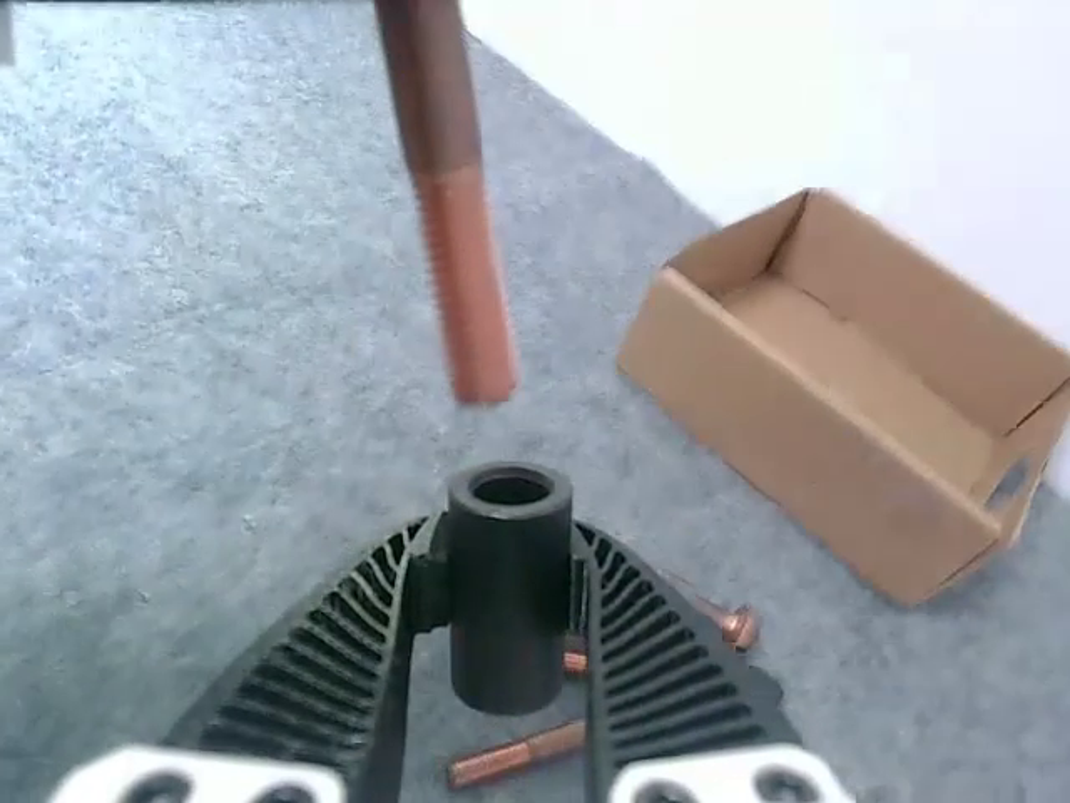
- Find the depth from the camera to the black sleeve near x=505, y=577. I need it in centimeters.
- 11.6 centimeters
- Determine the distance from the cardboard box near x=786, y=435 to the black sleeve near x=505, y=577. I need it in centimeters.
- 25.9 centimeters
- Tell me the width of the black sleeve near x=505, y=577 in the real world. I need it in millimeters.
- 20 millimeters
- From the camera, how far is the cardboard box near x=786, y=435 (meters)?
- 0.348 meters
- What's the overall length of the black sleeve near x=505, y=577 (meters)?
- 0.042 meters
